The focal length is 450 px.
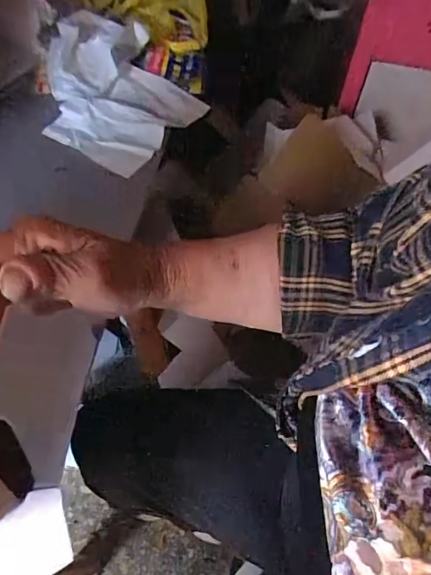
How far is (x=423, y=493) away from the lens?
16.7 cm

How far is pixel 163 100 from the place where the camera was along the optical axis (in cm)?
61.3

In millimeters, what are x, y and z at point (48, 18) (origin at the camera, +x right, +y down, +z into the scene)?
(-211, -327, 643)

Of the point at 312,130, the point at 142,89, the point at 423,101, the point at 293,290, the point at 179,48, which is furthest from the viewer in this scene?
the point at 423,101

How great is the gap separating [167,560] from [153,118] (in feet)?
2.36

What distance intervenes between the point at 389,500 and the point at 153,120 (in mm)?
509

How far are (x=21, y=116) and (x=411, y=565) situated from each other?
60.7 cm

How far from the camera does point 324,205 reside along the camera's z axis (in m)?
0.77

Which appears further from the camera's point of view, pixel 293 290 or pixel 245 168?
pixel 245 168

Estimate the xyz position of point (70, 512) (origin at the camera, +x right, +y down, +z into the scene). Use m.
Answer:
(-0.277, 0.433, 0.797)

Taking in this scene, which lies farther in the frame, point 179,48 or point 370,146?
point 370,146

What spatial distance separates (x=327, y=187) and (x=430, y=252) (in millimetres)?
595

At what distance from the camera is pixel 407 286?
205 mm

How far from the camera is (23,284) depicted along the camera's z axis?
220 mm

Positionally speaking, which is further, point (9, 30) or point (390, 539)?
point (9, 30)

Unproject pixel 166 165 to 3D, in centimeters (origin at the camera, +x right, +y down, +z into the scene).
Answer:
(-7.0, -16.6, 69.7)

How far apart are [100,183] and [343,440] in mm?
571

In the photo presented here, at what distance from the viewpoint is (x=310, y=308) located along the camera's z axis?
0.33 meters

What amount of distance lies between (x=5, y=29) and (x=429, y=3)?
2.059 feet

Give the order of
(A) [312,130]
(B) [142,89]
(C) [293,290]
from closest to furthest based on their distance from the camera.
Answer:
(C) [293,290] → (B) [142,89] → (A) [312,130]

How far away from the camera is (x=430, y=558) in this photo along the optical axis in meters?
0.15

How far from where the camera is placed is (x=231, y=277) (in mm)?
306

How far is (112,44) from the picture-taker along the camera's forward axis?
2.104 feet
